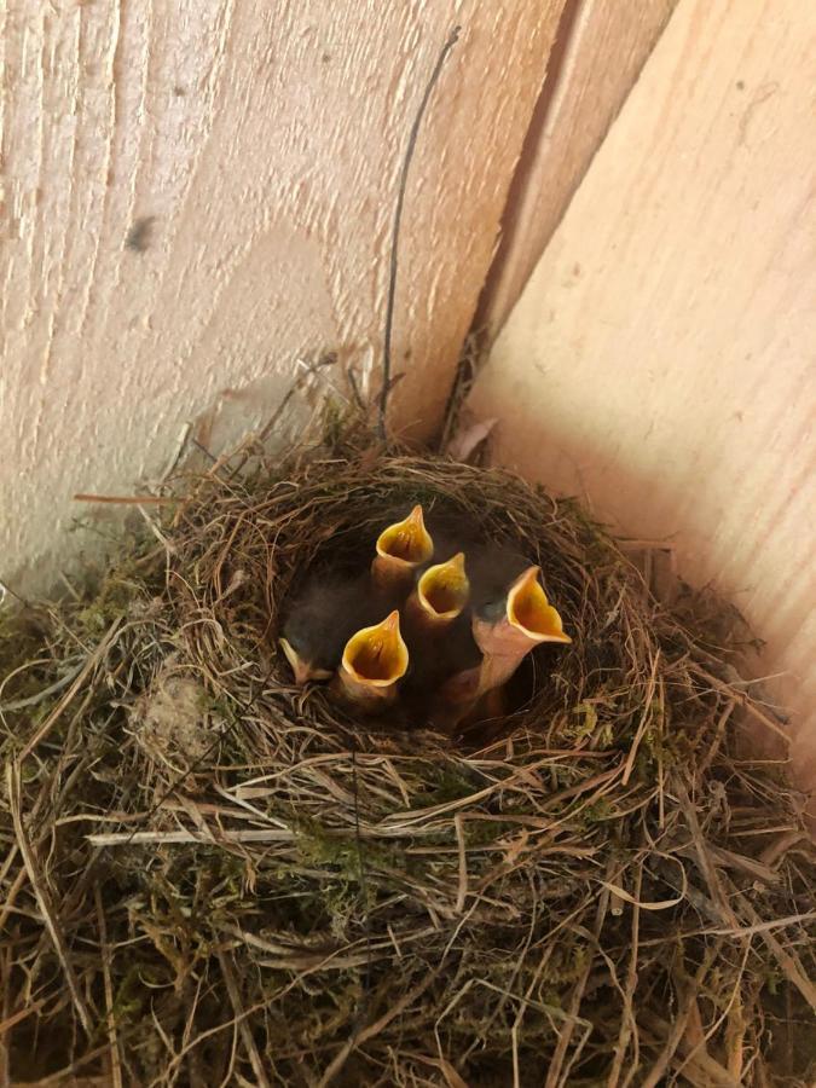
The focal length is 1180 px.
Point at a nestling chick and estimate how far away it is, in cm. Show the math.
Pixel: (499, 631)
Edges: (449, 728), (524, 559)
Apparent span = √((524 − 449)² + (728 − 559)²) = 185 px
True span ≈ 4.2 cm
Depth = focal length × true span / apparent span = 1180 × 4.2 / 185 = 26.8 cm
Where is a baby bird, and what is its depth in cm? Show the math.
Pixel: (438, 635)
Edges: (432, 723), (457, 553)
Apparent span = √((457 − 432)² + (723 − 553)²) = 172 px
True span ≈ 4.1 cm
Depth = focal length × true span / apparent span = 1180 × 4.1 / 172 = 28.1 cm
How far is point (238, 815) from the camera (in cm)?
24.3
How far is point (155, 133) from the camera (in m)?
0.241
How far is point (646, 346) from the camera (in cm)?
30.5
